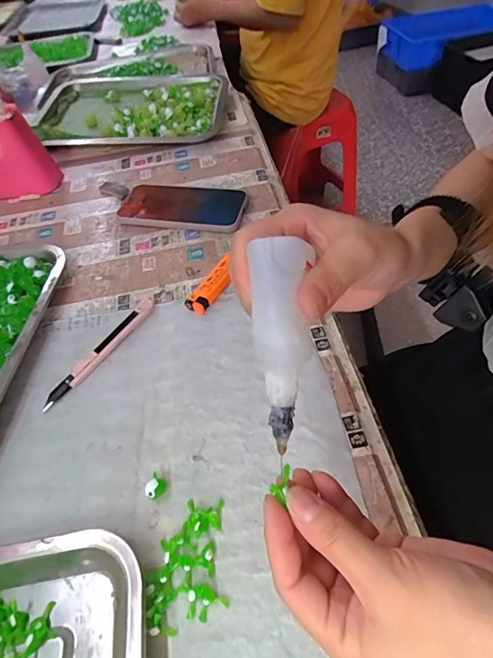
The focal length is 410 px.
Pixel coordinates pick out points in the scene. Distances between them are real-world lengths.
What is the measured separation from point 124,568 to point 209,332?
21.3 centimetres

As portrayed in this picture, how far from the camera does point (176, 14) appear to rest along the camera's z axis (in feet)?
3.582

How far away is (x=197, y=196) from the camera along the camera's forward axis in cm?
54.1

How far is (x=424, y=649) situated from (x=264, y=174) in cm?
54.3

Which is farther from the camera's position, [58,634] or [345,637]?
[58,634]

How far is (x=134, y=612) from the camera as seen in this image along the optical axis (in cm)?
25.1

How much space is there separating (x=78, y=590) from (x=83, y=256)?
36.2cm

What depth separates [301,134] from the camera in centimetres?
124.3

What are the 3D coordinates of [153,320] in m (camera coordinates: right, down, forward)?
(-0.096, -0.009, 0.421)

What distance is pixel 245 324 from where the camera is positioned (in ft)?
1.331

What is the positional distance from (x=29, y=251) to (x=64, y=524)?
34.3 centimetres

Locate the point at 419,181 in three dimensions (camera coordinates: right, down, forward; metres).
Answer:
(0.829, -0.706, 1.944)

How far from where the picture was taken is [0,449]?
1.142 feet

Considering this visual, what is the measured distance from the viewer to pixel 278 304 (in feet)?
0.592

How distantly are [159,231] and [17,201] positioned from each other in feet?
0.816

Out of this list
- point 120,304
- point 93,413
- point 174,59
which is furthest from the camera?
point 174,59

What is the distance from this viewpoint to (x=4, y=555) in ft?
0.909

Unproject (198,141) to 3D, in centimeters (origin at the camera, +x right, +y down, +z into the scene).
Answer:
(-7.5, -29.0, 62.9)

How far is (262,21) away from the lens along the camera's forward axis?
1.081 meters

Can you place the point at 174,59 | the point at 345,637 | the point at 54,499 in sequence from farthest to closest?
the point at 174,59
the point at 54,499
the point at 345,637

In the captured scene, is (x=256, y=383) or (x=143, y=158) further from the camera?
(x=143, y=158)

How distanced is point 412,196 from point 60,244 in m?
1.739

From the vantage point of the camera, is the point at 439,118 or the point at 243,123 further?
the point at 439,118
